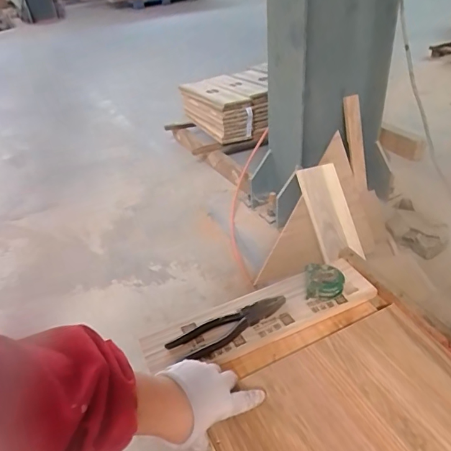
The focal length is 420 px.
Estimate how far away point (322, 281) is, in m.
0.643
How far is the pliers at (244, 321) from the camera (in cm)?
62.9
